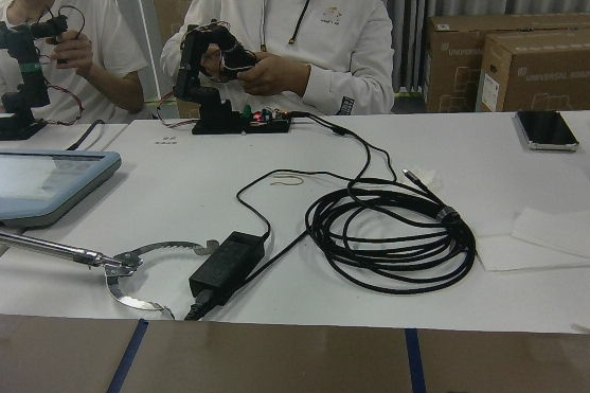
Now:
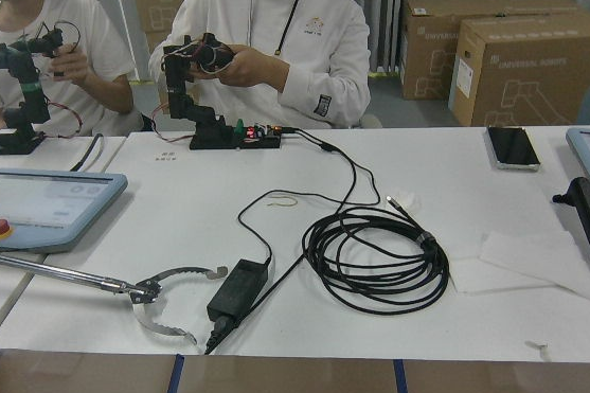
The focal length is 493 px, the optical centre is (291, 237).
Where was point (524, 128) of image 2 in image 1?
[559, 112]
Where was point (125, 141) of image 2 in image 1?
[126, 127]
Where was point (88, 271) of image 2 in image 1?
[62, 242]
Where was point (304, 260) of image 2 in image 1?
[307, 236]
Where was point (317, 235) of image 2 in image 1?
[323, 211]
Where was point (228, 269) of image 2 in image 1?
[218, 242]
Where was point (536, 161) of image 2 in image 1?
[574, 141]
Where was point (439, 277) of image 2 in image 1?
[463, 254]
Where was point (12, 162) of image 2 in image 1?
[7, 146]
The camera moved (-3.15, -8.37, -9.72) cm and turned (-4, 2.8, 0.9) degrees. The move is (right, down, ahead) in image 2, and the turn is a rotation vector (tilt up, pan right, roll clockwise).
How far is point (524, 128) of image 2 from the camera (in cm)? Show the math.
In image 1: (559, 112)
Lens distortion: small
Without the rotation = (559, 112) rotated by (4, -2.8, -0.9) degrees = (531, 74)
Shift in y = 74 − 128 = -54 px
Pixels from centre = 74 − 237 = -163 px
Depth = (focal length × move down − pixels from centre × move ahead) / shift = (493 × (-8.37) − (-163) × (-9.72)) / (-54) = (-4126.41 − 1584.36) / (-54) = -5710.77 / (-54) = 105.8 cm
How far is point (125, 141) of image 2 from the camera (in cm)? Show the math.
In image 1: (126, 127)
Lens distortion: small
Without the rotation = (126, 127) rotated by (4, -2.8, -0.9) degrees = (93, 91)
Shift in y = 91 − 141 = -50 px
Pixels from centre = 91 − 237 = -146 px
Depth = (focal length × move down − pixels from centre × move ahead) / shift = (493 × (-8.37) − (-146) × (-9.72)) / (-50) = (-4126.41 − 1419.12) / (-50) = -5545.53 / (-50) = 110.9 cm
